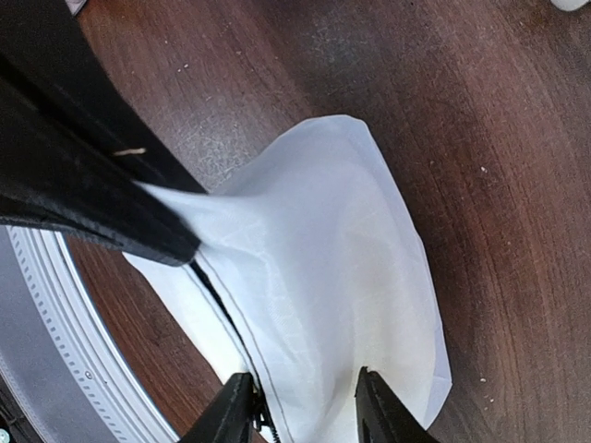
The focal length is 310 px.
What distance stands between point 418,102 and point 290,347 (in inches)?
5.20

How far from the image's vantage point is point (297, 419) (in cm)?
7.9

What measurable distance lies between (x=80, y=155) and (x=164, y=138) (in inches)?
6.35

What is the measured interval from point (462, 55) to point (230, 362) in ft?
0.569

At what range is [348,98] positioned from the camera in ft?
0.507

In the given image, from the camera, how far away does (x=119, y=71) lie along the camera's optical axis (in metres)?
0.192

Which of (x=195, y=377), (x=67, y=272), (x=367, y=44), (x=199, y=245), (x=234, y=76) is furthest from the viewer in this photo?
(x=67, y=272)

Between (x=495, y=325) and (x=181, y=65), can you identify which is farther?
(x=181, y=65)

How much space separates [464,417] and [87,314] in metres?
0.329

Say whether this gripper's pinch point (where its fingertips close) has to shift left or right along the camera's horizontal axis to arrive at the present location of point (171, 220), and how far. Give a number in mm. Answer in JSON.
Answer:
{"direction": "left", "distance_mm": 26}

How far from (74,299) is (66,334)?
60 mm

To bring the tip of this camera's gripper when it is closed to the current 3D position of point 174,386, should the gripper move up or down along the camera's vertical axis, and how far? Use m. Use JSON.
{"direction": "down", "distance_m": 0.088}

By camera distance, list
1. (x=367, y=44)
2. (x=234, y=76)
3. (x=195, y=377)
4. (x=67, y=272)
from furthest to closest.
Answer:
(x=67, y=272) > (x=195, y=377) > (x=234, y=76) > (x=367, y=44)

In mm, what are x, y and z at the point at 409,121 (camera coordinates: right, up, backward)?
(56, 50, -148)

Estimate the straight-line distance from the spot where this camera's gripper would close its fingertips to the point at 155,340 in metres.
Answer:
0.181

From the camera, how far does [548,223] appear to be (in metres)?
0.135

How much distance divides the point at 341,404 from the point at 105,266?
0.732ft

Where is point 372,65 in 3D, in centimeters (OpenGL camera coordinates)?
(3.8, 8.0, -14.8)

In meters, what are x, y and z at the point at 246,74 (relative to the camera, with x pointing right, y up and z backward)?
(-0.031, 0.084, -0.167)

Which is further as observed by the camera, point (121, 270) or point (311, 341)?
point (121, 270)

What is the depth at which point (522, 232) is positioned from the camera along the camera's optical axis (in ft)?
0.460

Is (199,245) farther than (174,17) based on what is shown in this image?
No

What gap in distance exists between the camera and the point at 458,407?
165mm

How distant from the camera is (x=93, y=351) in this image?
251 mm

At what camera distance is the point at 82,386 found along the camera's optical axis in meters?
0.274

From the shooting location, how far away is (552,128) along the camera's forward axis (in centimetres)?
12.6

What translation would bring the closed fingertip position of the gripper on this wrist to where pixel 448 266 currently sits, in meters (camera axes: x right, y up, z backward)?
(0.078, 0.029, -0.062)
